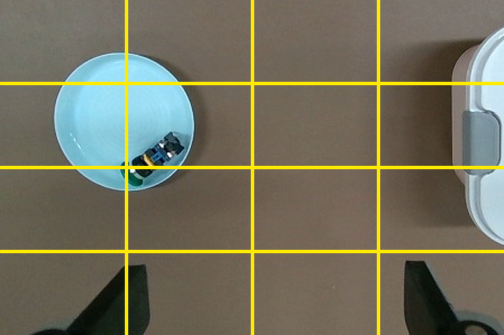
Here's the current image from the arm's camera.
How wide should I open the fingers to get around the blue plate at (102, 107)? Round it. 19 cm
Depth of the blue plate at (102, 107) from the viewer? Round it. 58 cm, roughly.
